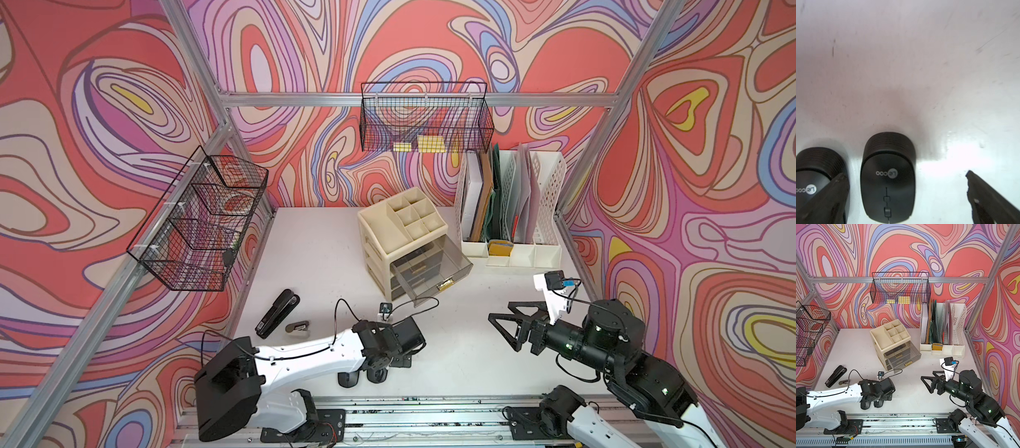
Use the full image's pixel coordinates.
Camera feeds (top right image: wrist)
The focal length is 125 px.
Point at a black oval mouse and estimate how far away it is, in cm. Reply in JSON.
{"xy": [887, 180], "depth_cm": 12.3}
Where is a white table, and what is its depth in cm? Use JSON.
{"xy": [900, 67], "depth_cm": 14.1}
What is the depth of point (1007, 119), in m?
0.145
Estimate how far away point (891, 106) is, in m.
0.144
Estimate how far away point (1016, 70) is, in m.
0.141
